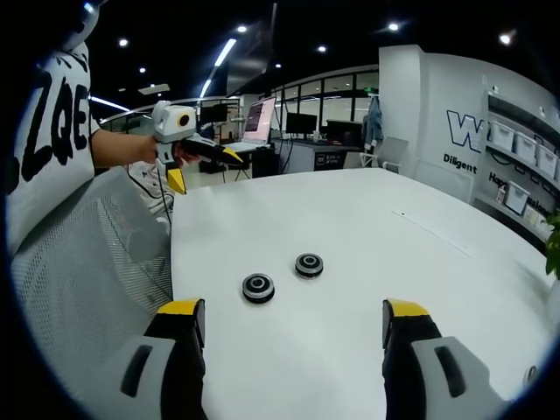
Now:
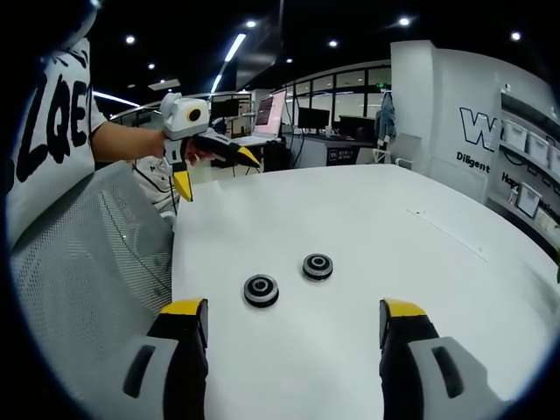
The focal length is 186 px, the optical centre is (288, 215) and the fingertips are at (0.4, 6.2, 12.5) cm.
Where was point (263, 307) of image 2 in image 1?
[260, 303]
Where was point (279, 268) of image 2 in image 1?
[273, 266]
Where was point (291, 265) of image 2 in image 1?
[284, 264]
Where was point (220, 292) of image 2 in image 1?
[216, 291]
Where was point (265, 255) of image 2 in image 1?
[259, 256]
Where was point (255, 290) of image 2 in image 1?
[252, 287]
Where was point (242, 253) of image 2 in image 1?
[237, 254]
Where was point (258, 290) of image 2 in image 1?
[255, 287]
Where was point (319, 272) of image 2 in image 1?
[311, 270]
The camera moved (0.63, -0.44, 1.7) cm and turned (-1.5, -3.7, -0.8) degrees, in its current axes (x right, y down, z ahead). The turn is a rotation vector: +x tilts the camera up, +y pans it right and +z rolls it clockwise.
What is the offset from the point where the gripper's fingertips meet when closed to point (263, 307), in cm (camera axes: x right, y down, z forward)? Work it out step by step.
In image 1: (260, 303)
Lens distortion: too large to triangulate
Depth ≈ 20.4 cm
Right of the camera ≈ -3.0 cm
Down from the camera ≈ 11.1 cm
From the fingertips = (right, down, depth) − fingertips = (-3.0, 11.1, 20.4) − (0.4, 6.2, 12.5) = (-3.4, 4.9, 7.9) cm
Would the fingertips close on that exact spot? no
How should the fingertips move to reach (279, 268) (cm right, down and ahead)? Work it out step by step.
In image 1: (273, 266)
Lens distortion: small
Without the rotation = (273, 266) rotated by (1.5, 3.7, 0.8) degrees = (284, 261)
Disparity in y = 261 − 268 = -7 px, too small to triangulate
Depth ≈ 26.8 cm
Right of the camera ≈ -1.3 cm
Down from the camera ≈ 7.8 cm
From the fingertips = (right, down, depth) − fingertips = (-1.3, 7.8, 26.8) − (0.4, 6.2, 12.5) = (-1.7, 1.6, 14.3) cm
Would the fingertips close on that exact spot? no
